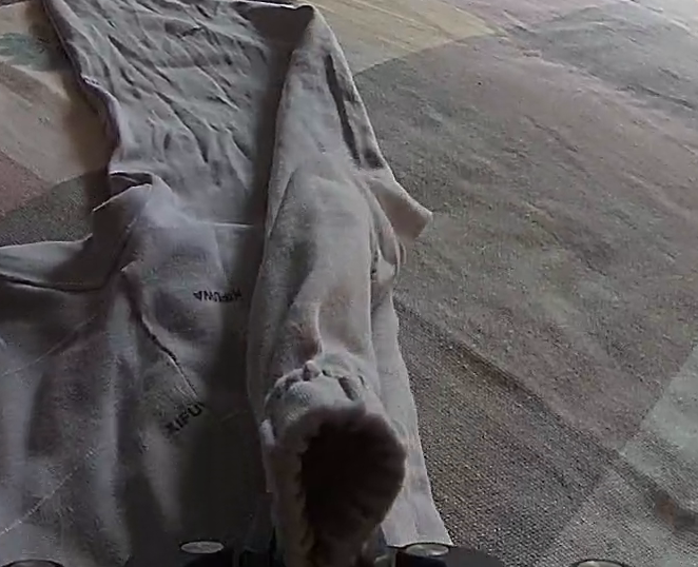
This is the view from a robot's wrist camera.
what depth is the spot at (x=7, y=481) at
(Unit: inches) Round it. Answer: approximately 8 in
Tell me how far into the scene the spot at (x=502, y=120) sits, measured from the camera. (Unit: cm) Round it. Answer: approximately 43 cm
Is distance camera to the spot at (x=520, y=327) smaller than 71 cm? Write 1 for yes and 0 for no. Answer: 1
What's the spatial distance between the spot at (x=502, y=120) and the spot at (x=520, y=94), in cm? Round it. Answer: approximately 4 cm
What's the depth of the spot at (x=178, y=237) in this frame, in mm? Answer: approximately 279 mm
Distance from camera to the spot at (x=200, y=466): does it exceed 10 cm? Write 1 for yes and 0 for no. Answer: 1
